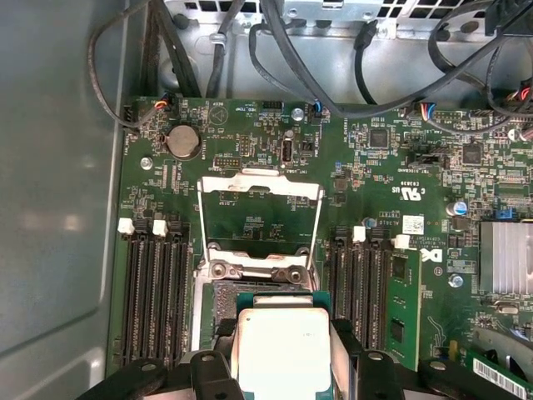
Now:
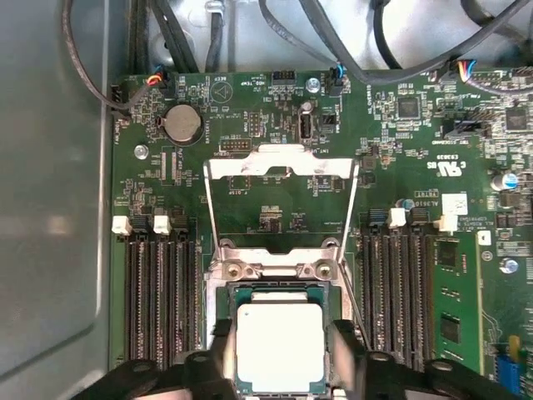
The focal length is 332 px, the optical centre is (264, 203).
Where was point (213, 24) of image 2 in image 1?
[216, 54]
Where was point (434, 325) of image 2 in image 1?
[386, 327]
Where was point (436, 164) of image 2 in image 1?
[400, 189]
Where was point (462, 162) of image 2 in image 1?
[422, 189]
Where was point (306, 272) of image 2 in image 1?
[280, 275]
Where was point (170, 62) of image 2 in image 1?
[176, 84]
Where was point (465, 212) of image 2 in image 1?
[422, 233]
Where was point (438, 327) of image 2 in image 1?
[389, 330]
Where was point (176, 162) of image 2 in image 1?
[175, 174]
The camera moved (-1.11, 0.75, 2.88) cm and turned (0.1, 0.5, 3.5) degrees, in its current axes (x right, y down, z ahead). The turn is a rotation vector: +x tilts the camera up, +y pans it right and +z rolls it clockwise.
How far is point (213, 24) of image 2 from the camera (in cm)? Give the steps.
Match in image 1: (216, 54)
Lens distortion: small
With the camera's turn undone = (216, 54) rotated by (-0.1, -0.5, -3.5) degrees = (204, 58)
Shift in y = 58 - 24 = 34 px
Pixels from centre = 58 - 203 = -145 px
Depth = (focal length * move down - pixels from centre * move ahead) / shift = (332 * 0.75 - (-145) * 2.88) / 34 = (249 - (-417.6)) / 34 = 666.6 / 34 = 19.6 cm
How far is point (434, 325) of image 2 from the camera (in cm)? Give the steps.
Match in image 1: (386, 327)
Lens distortion: small
With the camera's turn undone = (386, 327) rotated by (-0.1, -0.5, -3.5) degrees = (390, 320)
Shift in x = 390 - 434 = -44 px
Pixels from centre = 390 - 264 = 126 px
Depth = (focal length * move right - pixels from centre * move ahead) / shift = (332 * (-1.11) - 126 * 2.88) / (-44) = (-368.52 - 362.88) / (-44) = -731.4 / (-44) = 16.6 cm
